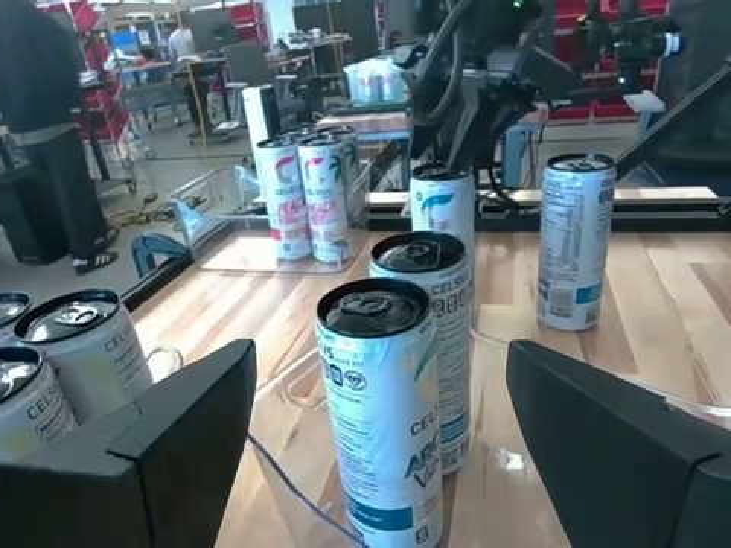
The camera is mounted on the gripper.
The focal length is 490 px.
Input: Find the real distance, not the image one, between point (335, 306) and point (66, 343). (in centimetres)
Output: 13.9
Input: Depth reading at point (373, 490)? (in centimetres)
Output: 25.2
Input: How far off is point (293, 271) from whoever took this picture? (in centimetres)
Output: 65.8
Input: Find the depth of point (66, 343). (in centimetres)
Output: 24.2
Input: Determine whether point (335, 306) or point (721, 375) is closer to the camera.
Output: point (335, 306)
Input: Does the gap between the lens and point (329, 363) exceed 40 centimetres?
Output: nope
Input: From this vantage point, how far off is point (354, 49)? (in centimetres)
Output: 416.8
